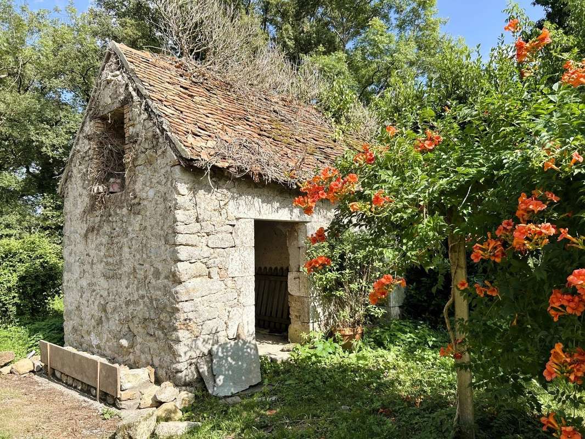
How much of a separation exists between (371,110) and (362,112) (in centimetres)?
49

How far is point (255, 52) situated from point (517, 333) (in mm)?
14287

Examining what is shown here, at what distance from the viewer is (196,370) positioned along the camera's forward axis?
541 cm

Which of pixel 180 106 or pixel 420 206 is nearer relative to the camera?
pixel 420 206

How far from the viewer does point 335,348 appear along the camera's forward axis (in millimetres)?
6590

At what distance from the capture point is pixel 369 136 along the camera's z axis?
37.2 feet

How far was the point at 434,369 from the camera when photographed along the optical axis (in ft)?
18.8

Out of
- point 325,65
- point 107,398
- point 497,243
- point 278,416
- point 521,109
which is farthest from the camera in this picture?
point 325,65

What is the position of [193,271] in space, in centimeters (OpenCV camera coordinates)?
(-131, 68, 545)

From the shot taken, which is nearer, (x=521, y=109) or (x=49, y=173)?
(x=521, y=109)

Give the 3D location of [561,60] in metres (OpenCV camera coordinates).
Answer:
(3.70, -2.19, 5.68)

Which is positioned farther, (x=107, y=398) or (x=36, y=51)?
(x=36, y=51)

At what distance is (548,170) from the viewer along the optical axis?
6.97 feet

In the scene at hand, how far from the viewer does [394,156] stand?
3242mm

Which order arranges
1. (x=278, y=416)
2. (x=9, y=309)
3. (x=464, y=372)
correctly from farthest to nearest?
(x=9, y=309), (x=278, y=416), (x=464, y=372)

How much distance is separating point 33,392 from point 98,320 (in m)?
1.27

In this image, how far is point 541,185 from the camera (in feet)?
7.01

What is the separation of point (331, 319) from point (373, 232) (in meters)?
3.97

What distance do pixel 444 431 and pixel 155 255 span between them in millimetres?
4068

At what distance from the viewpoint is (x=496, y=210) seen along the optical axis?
2488mm

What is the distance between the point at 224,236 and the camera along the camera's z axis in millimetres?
5816

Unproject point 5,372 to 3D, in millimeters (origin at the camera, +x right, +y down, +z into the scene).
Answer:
(-4759, 2546, 6848)

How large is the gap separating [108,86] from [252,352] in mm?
4810
